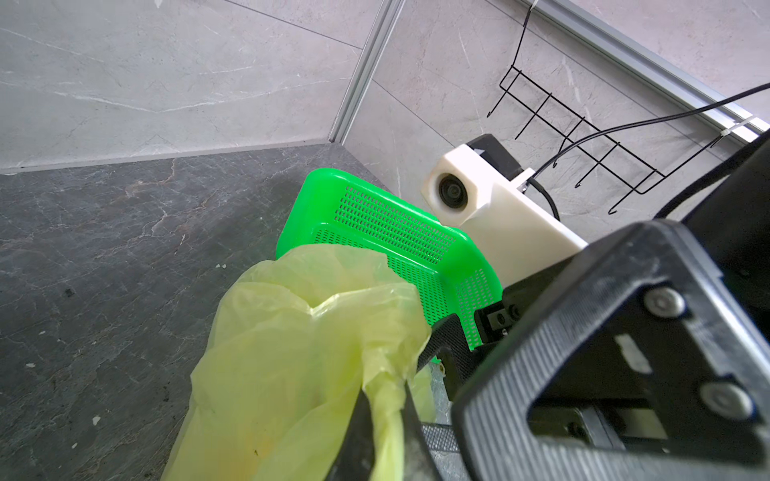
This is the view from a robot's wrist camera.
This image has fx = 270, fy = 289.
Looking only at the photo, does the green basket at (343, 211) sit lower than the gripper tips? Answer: No.
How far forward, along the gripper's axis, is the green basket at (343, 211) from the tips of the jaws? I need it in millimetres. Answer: I'd say 403 millimetres.
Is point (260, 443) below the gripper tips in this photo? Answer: Yes.
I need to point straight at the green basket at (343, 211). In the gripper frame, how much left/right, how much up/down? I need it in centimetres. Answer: The gripper should go 7.5 centimetres left and 10.9 centimetres down.
